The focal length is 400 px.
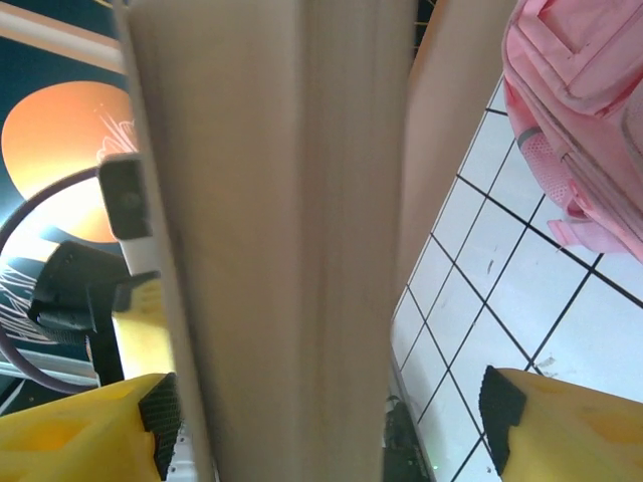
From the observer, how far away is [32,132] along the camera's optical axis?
0.579m

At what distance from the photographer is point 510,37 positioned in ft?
1.193

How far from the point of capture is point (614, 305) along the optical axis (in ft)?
0.974

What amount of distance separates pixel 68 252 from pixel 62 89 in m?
0.416

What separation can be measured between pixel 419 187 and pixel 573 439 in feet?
2.021

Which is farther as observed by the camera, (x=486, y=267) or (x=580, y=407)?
(x=486, y=267)

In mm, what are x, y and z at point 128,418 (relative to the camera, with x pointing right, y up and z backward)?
(-36, -32, -74)

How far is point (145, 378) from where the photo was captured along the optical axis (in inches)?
3.39

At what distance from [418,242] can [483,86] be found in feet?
0.854

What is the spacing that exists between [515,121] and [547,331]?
19.4 centimetres

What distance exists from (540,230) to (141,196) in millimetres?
369

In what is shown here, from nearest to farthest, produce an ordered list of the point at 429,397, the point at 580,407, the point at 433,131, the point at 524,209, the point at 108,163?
the point at 580,407 → the point at 108,163 → the point at 524,209 → the point at 429,397 → the point at 433,131

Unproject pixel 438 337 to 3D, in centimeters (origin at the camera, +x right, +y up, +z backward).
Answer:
(15.9, -12.5, -53.5)

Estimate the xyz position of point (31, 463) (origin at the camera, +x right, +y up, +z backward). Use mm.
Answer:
(-42, -32, -58)

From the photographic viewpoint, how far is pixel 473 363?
17.54 inches

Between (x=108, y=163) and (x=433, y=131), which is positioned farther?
(x=433, y=131)

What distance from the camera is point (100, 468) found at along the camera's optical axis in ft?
0.214

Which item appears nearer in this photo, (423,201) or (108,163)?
(108,163)

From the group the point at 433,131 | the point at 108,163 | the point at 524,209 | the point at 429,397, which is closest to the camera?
the point at 108,163

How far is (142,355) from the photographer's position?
14.5 centimetres

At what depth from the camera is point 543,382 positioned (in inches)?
3.14

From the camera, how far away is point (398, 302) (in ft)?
2.296

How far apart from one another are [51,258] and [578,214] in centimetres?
38.2
